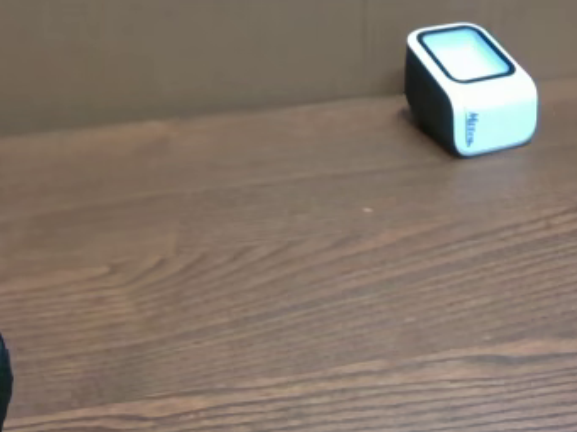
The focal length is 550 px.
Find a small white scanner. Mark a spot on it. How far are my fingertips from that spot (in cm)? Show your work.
Where the fingertips would meet: at (284, 362), depth ≈ 9.5 cm
Small white scanner: at (469, 88), depth ≈ 48.7 cm
Forward = object depth − fingertip depth = 48.7 − 9.5 = 39.2 cm
Right of the fingertips ≈ 16.0 cm
Down from the fingertips ≈ -10.4 cm
Distance = √(forward² + right² + down²) = √(39.2² + 16.0² + (-10.4)²) = 43.6 cm
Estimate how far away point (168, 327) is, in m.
0.339
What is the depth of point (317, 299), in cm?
35.4
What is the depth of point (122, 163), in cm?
53.4
